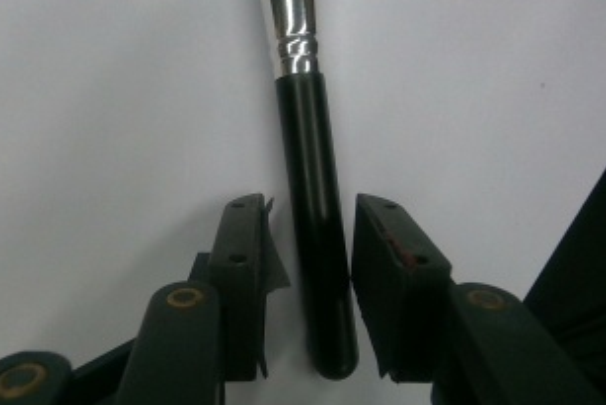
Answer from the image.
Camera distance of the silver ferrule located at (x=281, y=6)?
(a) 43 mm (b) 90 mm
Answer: (b)
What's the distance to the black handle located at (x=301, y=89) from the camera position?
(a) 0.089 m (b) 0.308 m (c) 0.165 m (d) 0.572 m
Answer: (a)
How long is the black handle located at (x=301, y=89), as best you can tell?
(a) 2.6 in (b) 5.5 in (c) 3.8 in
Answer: (a)
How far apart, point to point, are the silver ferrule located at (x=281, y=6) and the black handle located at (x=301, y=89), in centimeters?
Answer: 1.8 cm
